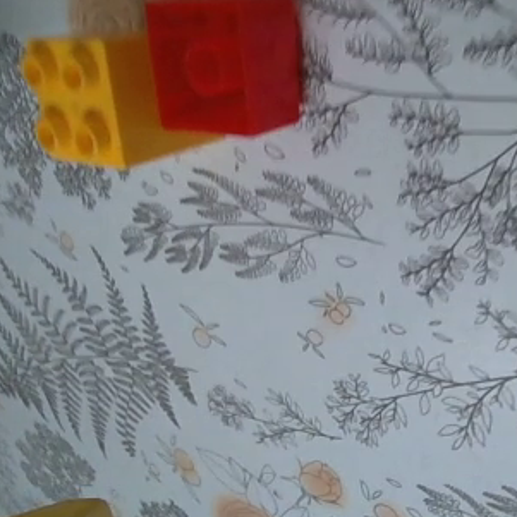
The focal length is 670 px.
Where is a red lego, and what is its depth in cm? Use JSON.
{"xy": [227, 55], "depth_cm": 15.8}
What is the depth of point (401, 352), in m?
0.191
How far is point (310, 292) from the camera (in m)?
0.202
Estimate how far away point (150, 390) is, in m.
0.269
